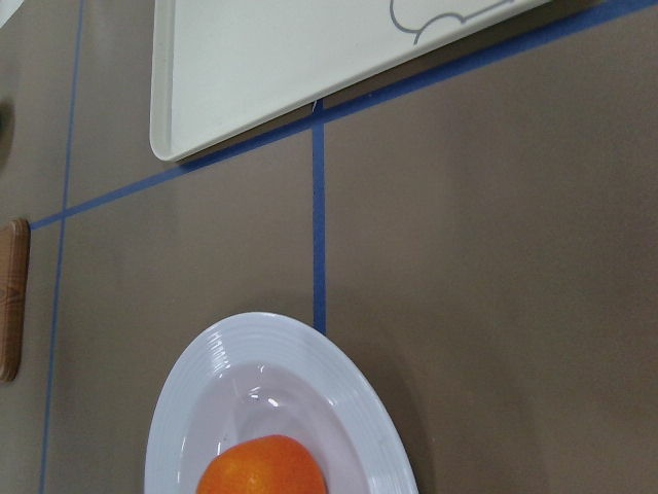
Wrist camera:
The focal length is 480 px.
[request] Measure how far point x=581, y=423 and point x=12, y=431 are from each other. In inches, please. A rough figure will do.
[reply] Approx. 26in.
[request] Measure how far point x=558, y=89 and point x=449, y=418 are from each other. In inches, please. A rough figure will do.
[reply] Approx. 7in.
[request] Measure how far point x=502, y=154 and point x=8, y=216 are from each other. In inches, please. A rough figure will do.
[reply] Approx. 28in.
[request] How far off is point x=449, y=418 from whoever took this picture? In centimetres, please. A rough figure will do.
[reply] Approx. 24cm.
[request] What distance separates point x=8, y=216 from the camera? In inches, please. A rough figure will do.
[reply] Approx. 27in.
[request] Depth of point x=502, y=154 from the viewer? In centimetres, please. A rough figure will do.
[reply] Approx. 24cm.
